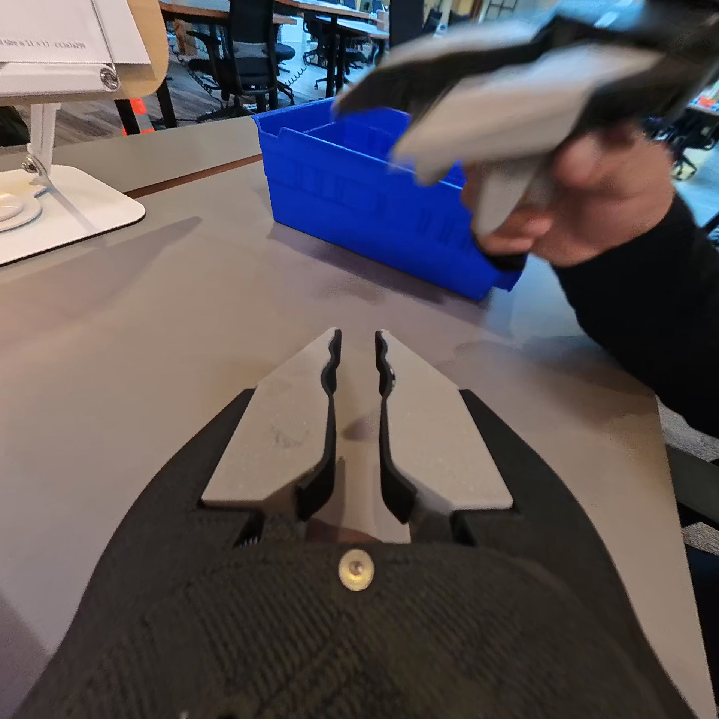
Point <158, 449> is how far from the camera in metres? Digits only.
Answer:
0.180
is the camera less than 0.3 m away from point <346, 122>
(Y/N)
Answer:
N
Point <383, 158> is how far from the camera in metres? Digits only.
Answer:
0.444
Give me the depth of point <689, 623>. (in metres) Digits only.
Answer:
0.166
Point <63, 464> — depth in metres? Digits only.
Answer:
0.167
